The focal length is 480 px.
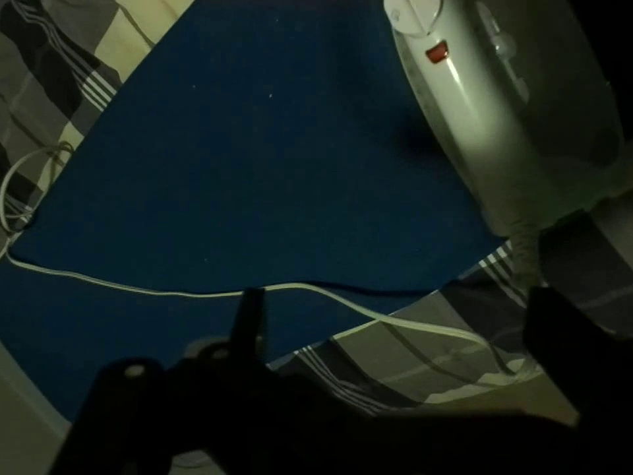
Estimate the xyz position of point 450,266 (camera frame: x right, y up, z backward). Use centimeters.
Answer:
(11.9, -2.6, -43.0)

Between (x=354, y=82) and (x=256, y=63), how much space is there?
8.9 centimetres

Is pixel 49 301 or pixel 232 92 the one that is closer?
pixel 232 92

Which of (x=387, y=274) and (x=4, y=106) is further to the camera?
(x=4, y=106)

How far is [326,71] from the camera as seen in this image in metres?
0.396

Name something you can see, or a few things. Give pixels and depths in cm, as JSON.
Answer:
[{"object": "ironing board", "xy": [266, 172], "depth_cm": 46.7}]

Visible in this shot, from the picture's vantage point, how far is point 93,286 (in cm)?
68.4

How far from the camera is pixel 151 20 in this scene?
1.499ft

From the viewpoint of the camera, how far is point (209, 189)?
0.508m

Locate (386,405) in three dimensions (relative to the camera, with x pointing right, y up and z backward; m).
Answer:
(0.078, -0.188, -0.542)

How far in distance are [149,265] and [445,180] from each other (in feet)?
1.278

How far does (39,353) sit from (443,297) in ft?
2.458

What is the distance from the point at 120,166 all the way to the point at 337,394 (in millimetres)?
365

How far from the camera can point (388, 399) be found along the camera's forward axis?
537 mm

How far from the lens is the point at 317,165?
1.442 ft

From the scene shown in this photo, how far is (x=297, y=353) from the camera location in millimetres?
569

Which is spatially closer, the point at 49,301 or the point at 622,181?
the point at 622,181

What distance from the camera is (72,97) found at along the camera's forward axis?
0.549 metres
